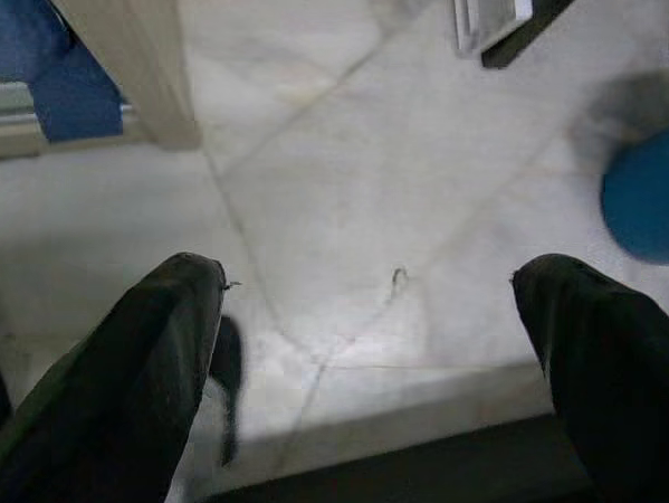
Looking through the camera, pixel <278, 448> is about 64.6 centimeters away.
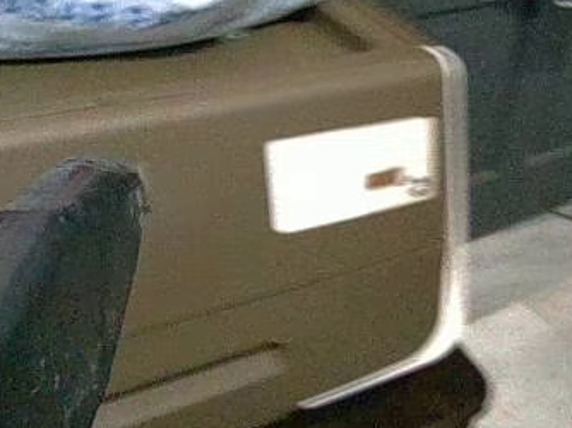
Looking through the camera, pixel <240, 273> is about 36.8 centimeters away.
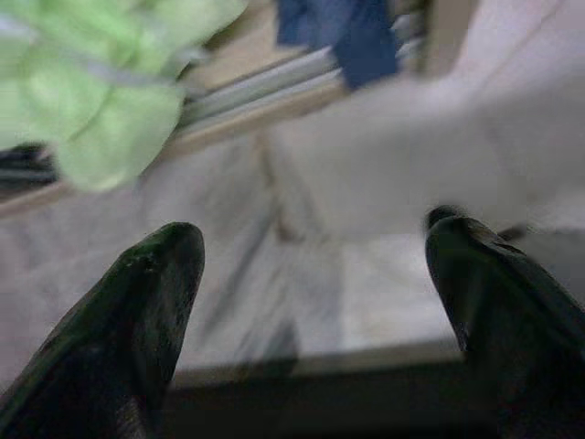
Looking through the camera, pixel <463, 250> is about 8.1 centimeters away.
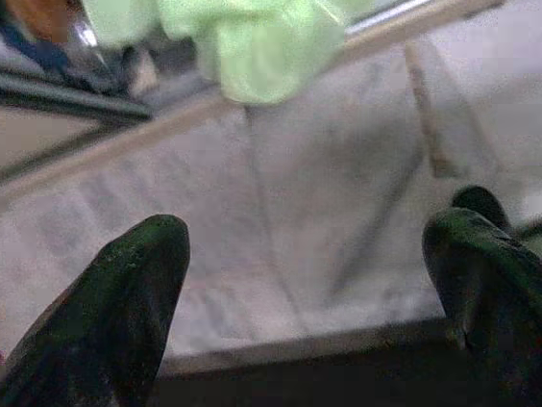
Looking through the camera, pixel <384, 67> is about 58.0 centimeters away.
